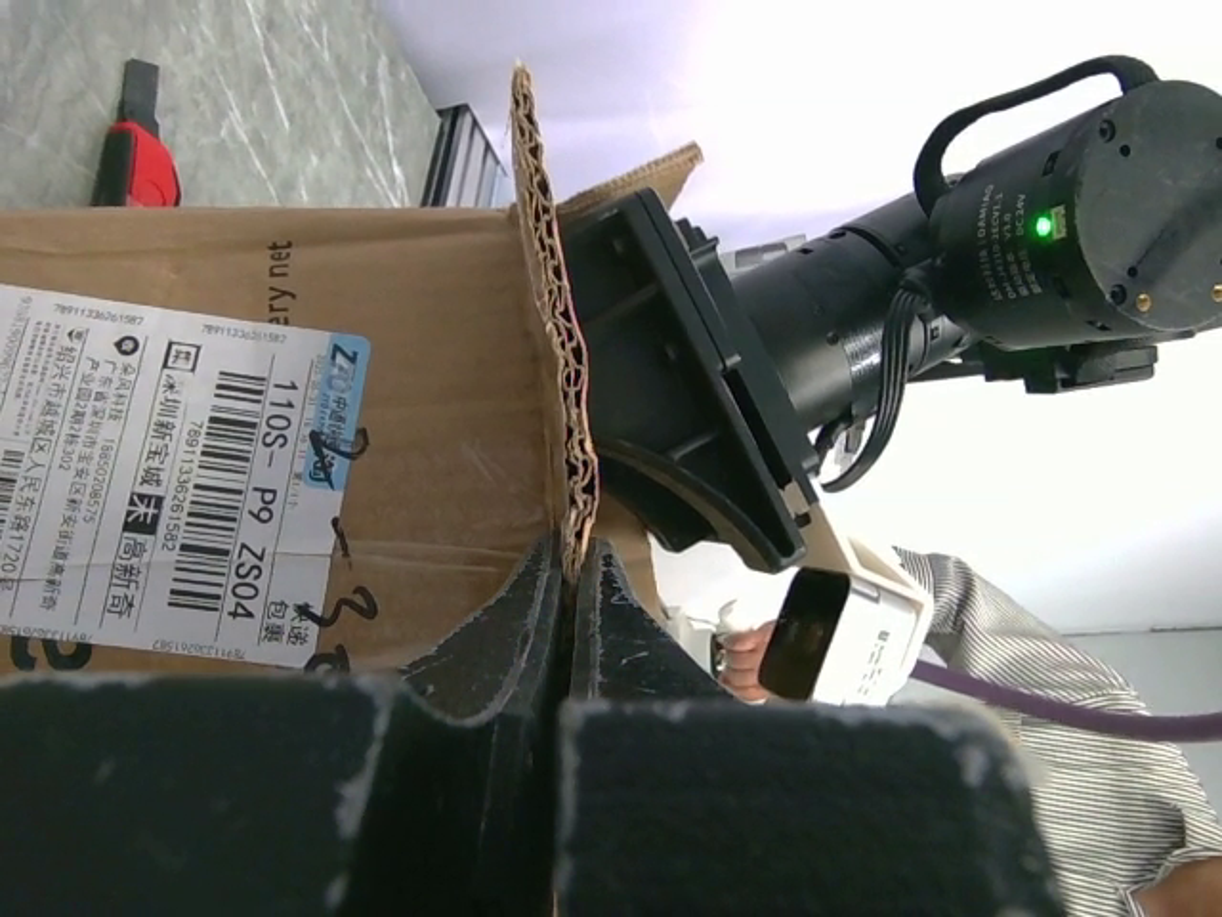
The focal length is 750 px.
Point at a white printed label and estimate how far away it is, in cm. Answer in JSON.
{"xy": [176, 444], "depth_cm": 16.7}
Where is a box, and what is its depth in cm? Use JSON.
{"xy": [468, 459], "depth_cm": 16.9}
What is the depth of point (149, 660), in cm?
15.6
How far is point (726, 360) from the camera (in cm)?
18.2
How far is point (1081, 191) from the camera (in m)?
0.16
